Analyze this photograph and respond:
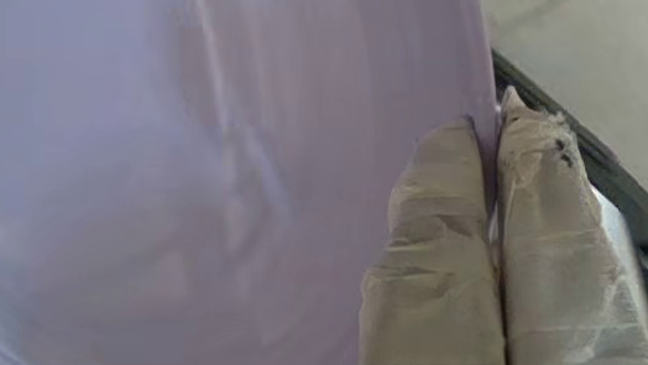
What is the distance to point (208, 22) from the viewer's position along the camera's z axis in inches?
6.85

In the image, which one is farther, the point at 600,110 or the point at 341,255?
the point at 600,110

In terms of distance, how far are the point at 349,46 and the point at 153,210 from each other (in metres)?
0.067

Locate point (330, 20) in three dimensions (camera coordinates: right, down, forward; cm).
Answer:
(0.2, -3.2, 15.7)

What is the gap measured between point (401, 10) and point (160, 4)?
59 mm

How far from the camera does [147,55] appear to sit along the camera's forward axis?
18.4 centimetres

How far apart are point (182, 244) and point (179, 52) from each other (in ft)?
0.147

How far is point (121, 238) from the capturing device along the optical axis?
7.81 inches

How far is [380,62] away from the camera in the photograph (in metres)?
0.152

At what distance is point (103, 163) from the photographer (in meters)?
0.196

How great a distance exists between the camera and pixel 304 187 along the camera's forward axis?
172 mm

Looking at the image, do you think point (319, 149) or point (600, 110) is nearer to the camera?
point (319, 149)

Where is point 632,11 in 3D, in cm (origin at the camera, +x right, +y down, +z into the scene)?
(25.8, -14.3, 63.7)

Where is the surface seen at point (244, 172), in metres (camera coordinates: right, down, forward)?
(-0.017, -0.002, 0.180)

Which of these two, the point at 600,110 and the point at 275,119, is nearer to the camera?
the point at 275,119

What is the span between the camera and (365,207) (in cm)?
16.3

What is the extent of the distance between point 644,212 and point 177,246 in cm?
35.5

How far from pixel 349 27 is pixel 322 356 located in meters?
0.070

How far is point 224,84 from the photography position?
177 mm

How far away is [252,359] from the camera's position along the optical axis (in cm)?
18.5
